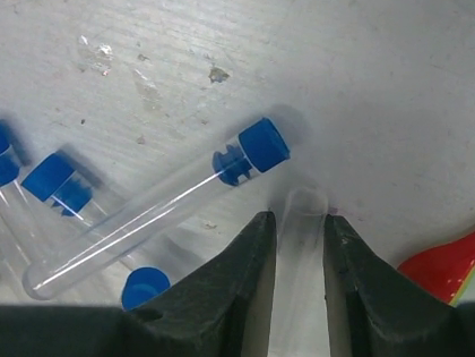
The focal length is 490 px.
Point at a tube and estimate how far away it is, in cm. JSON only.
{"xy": [253, 151], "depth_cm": 13.0}
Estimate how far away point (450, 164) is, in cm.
14.0
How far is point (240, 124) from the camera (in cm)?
13.8
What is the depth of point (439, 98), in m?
0.131
